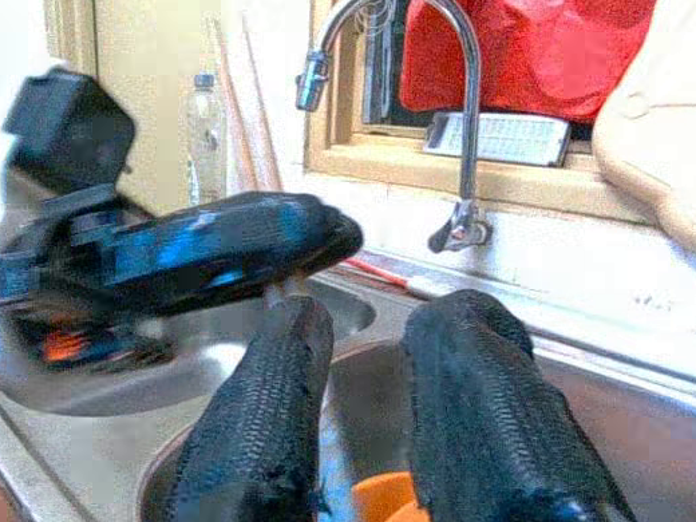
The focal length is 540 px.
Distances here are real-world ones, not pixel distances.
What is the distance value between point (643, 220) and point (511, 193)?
0.448ft

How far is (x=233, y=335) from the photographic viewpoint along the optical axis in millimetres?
763

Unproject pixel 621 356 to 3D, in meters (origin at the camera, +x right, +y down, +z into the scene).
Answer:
(0.247, 0.087, 0.495)

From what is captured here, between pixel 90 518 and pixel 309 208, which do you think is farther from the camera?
pixel 90 518

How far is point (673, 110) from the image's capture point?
0.476m

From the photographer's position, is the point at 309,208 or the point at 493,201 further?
the point at 493,201

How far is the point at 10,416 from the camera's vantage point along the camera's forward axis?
0.367 metres

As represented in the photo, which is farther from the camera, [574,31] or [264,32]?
[264,32]

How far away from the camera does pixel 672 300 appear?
0.504 m

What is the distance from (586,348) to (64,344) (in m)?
0.469

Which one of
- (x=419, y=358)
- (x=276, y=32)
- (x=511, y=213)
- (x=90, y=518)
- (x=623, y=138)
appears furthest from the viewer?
(x=276, y=32)

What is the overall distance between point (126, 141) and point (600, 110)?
1.605 ft

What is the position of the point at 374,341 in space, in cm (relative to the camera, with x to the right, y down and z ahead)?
(2.4, 7.7, 51.4)

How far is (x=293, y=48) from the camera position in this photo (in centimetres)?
78.3

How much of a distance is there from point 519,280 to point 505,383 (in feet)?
1.829

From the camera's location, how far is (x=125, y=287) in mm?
172

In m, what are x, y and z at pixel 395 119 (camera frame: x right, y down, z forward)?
(0.067, -0.205, 0.785)

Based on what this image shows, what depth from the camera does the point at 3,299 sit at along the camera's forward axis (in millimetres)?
161

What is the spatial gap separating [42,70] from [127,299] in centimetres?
9.8

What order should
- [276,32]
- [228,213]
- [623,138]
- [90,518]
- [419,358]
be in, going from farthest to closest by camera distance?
1. [276,32]
2. [623,138]
3. [90,518]
4. [228,213]
5. [419,358]

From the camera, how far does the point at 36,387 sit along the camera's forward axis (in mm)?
175

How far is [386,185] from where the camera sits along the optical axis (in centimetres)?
72.4

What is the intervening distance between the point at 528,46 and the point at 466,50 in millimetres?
100
